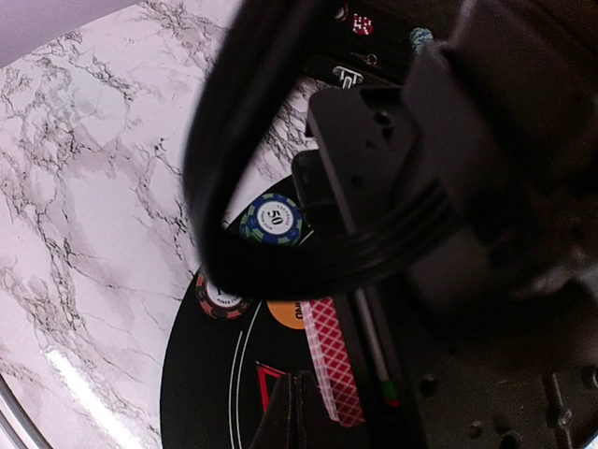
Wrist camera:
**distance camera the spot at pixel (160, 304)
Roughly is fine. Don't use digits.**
two hundred eight millimetres

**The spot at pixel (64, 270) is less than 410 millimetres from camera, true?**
yes

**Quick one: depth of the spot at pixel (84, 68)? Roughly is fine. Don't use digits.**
two hundred seventy-eight millimetres

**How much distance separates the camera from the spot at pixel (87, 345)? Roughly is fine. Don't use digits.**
one hundred eighty millimetres

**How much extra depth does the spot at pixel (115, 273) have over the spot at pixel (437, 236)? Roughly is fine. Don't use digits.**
one hundred sixty-eight millimetres

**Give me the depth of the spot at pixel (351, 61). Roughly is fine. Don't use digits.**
three hundred seventy-seven millimetres

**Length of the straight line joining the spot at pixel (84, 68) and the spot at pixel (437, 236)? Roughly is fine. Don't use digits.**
three hundred eighty-four millimetres

